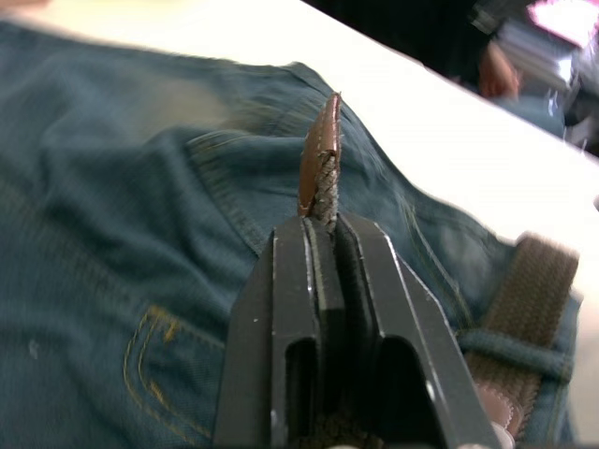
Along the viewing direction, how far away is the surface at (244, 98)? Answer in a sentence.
The depth of the surface at (244, 98) is 36.4 centimeters.
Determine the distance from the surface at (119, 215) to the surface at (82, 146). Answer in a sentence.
The surface at (119, 215) and the surface at (82, 146) sit about 5.9 centimeters from each other.
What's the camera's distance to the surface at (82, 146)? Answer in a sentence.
The distance between the lens and the surface at (82, 146) is 23.6 centimeters.
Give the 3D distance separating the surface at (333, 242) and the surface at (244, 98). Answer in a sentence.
The distance of the surface at (333, 242) from the surface at (244, 98) is about 31.8 centimeters.
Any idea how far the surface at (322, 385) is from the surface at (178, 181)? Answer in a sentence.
The distance from the surface at (322, 385) to the surface at (178, 181) is 20.4 centimeters.
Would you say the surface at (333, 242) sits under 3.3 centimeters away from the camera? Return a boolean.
False
